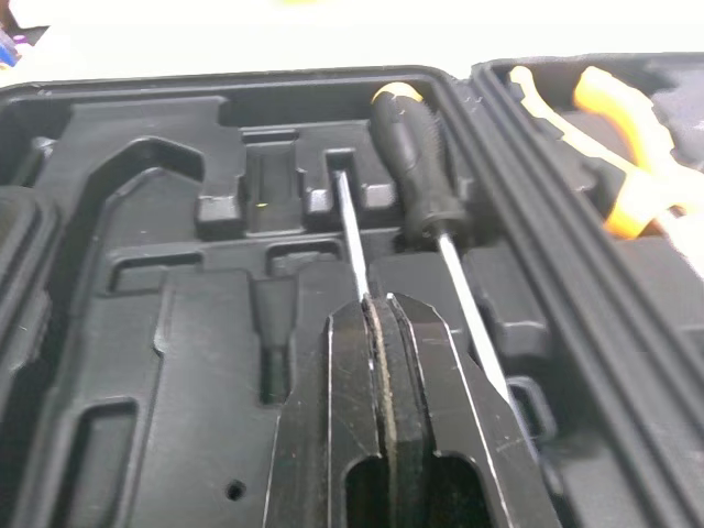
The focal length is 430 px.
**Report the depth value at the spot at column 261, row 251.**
143 mm

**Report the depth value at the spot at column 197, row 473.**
88 mm

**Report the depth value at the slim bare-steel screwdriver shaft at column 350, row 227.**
137 mm

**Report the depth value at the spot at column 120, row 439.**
105 mm

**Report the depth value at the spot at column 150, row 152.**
166 mm

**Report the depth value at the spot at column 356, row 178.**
153 mm

